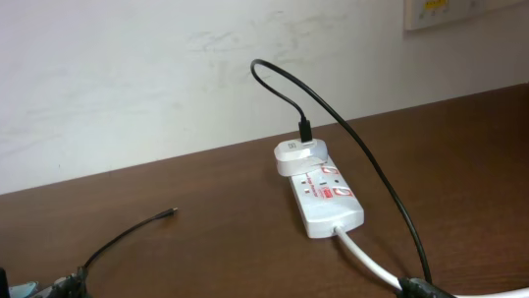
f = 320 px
Pulling a blind down over this picture from the top, which disappears first: the white adapter at (301, 156) or the white elongated power strip at (330, 207)?
the white adapter

For a loop over y counting down from height-1 in top-left-origin pixel coordinates, which is reached first, the white elongated power strip at (330, 207) or the white adapter at (301, 156)?
the white elongated power strip

